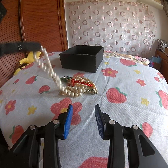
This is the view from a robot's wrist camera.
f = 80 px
### If you measured from the camera, would the wooden headboard wall at (x=39, y=26) or the black open box at (x=81, y=58) be closer? Tell me briefly.
The black open box, it seems.

### How far is the spot at pixel (x=118, y=39) from me, looking through this camera? Answer in a sentence.
Its depth is about 161.3 centimetres.

### depth from camera for the spot at pixel (x=62, y=31)
Tell me briefly.
Depth: 112.2 centimetres.

### Give the depth of the spot at pixel (x=82, y=66) relative to the camera. Tell me briefly.
Maybe 24.4 centimetres.

### Which is closer: the spot at pixel (x=74, y=44), the green pendant at (x=65, y=78)? Answer in a sentence.
The closer one is the green pendant at (x=65, y=78).

### How far off is the black open box at (x=81, y=58) from the green pendant at (x=65, y=78)? Tell me briefly.
About 7.6 centimetres apart.

### What's the depth to the spot at pixel (x=132, y=78)? Answer in a sentence.
The camera is 21.3 centimetres from the spot at pixel (x=132, y=78).

### Depth to the spot at pixel (x=136, y=34), please. Tell me briefly.
130.8 centimetres from the camera.

